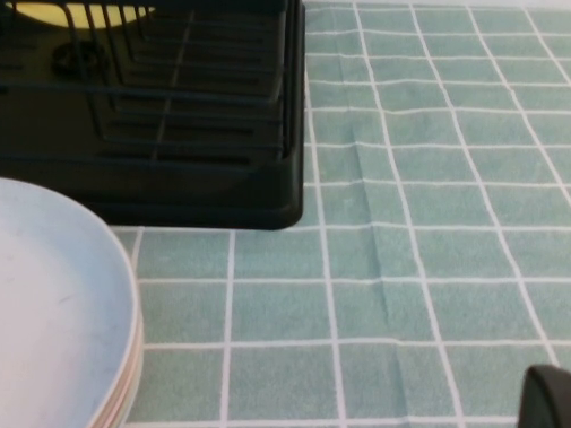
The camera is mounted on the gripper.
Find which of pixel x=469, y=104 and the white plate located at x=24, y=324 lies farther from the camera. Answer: pixel x=469, y=104
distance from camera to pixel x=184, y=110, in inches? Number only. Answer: 17.3
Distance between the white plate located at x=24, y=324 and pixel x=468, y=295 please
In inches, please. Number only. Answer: 8.2
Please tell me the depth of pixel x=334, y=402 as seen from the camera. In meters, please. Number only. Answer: 0.289
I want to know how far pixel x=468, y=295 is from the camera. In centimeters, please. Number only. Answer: 33.9
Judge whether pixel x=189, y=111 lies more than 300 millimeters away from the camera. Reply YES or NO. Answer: YES
